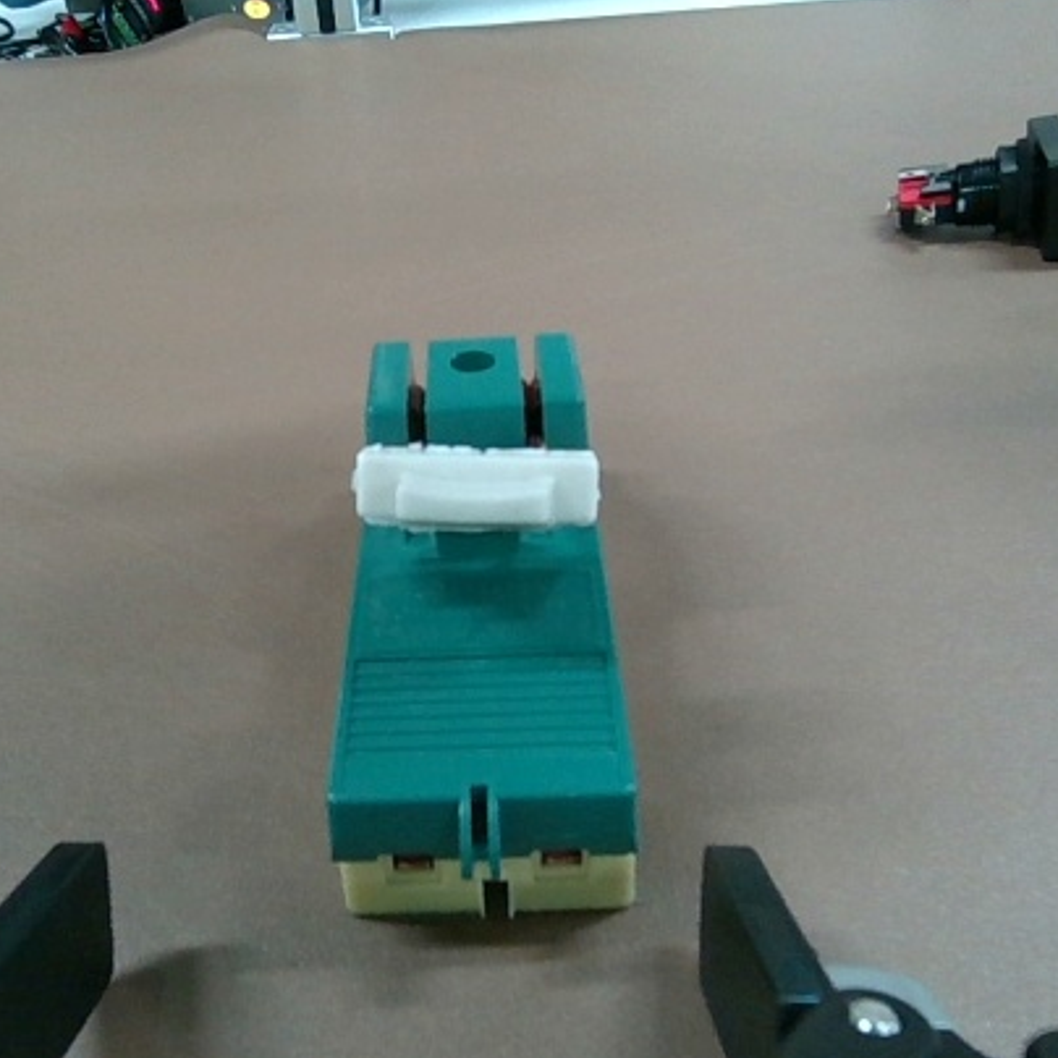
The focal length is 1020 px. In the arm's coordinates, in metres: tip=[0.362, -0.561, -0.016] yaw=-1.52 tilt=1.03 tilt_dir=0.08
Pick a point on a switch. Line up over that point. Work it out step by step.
Switch: at (483, 669)
Going straight down, the gripper lands at: (405, 905)
Offset right in the image ≈ 0.015 m
Offset up in the image ≈ 0.015 m
Image right, in the arm's axes = (cos(yaw), sin(yaw)) = (cos(-1.52), sin(-1.52)) = (0.051, -0.999)
Image up, in the arm's axes = (-sin(yaw), cos(yaw)) = (0.999, 0.051)
Move = offset right × image right + offset up × image up = 0.015 × (0.051, -0.999) + 0.015 × (0.999, 0.051) = (0.016, -0.014) m
Goal = tip + move = (0.362, -0.561) + (0.016, -0.014) = (0.378, -0.575) m
Length of the move = √(0.016² + (-0.014)²) = 0.021 m
Already lined up (within 0.02 m)? 0.021 ≥ 0.02, so no
